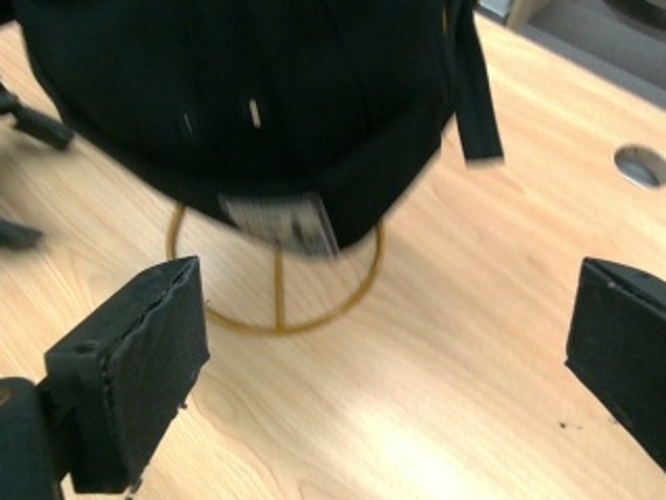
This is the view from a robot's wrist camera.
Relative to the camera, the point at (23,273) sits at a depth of 0.315 m.
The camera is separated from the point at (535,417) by 0.275 m.
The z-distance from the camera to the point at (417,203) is 0.358 m.
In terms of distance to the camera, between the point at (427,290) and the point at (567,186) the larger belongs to the point at (567,186).
